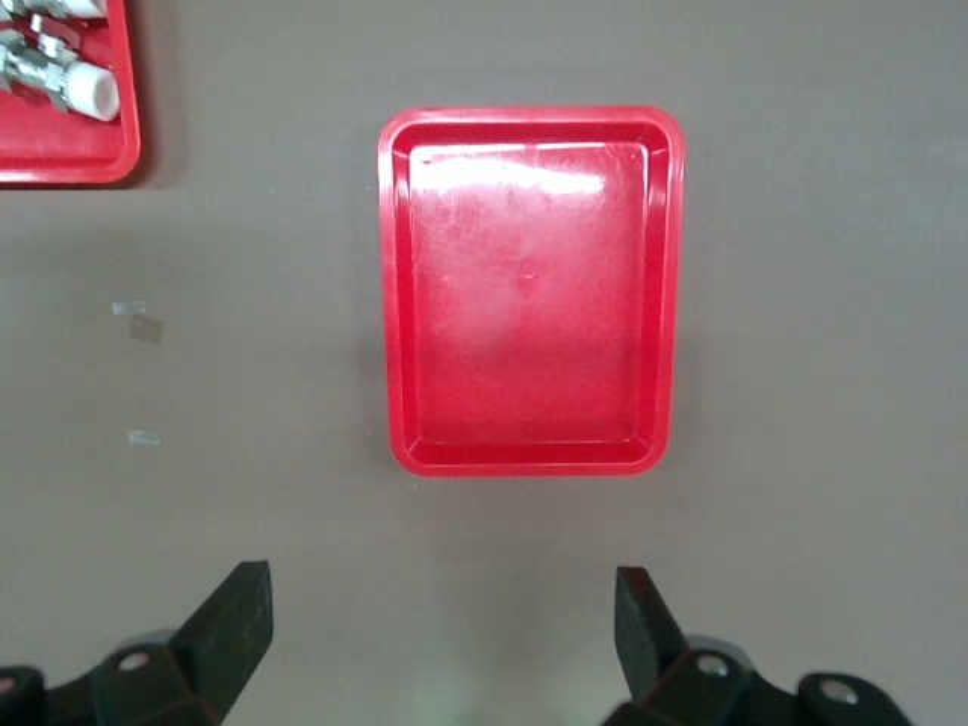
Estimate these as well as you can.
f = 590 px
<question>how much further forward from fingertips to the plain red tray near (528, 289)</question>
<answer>Around 40.0 cm forward.</answer>
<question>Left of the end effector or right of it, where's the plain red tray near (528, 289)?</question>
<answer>Right, I think.</answer>
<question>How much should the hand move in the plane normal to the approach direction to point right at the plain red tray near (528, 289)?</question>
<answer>It's 5.3 cm right and 8.5 cm up.</answer>
